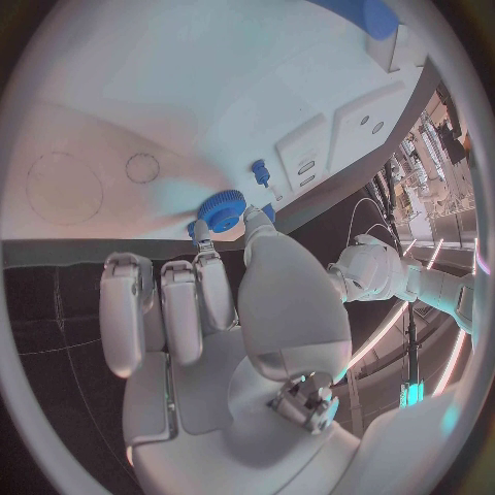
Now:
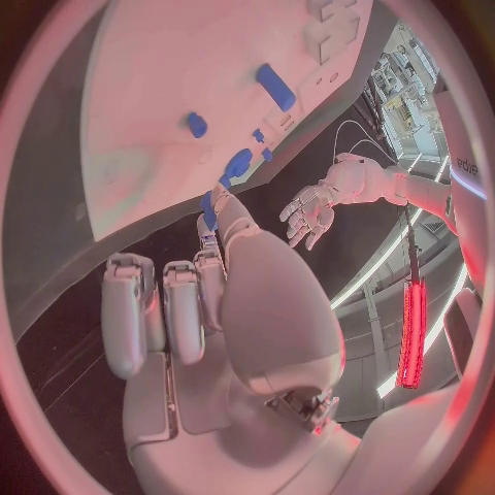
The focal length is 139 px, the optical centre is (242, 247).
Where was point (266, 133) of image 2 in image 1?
[274, 175]
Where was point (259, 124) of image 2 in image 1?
[267, 152]
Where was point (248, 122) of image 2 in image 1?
[245, 133]
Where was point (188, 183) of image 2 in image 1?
[124, 212]
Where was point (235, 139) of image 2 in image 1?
[217, 162]
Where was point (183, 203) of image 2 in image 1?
[127, 241]
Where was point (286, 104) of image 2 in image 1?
moved
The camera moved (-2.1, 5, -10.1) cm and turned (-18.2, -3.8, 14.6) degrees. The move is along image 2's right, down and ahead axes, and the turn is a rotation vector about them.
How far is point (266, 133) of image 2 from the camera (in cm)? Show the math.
Match in image 1: (274, 175)
Lens distortion: too large to triangulate
Estimated depth ≈ 23.2 cm
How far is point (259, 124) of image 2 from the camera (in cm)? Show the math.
Match in image 1: (267, 152)
Lens distortion: too large to triangulate
Estimated depth ≈ 18.7 cm
